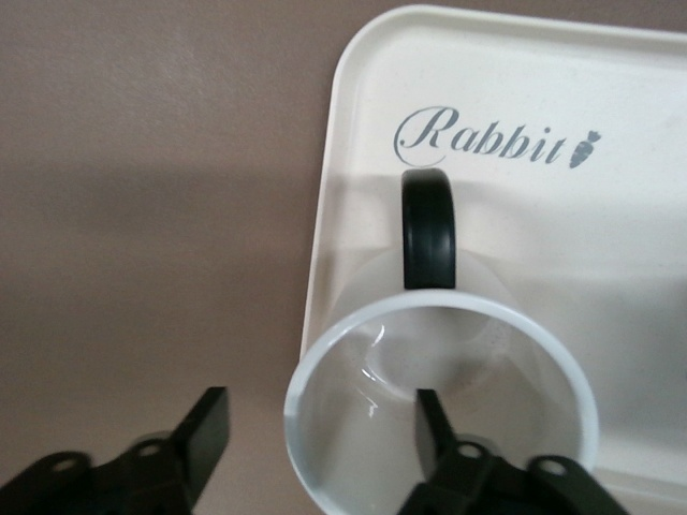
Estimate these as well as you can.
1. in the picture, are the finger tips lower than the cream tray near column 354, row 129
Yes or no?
Yes.
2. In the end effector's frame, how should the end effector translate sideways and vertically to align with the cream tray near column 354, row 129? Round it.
Right by 0.01 m and up by 0.12 m.
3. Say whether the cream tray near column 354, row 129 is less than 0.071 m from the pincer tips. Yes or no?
No.
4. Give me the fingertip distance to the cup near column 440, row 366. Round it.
0.08 m.
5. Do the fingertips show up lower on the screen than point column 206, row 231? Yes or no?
Yes.
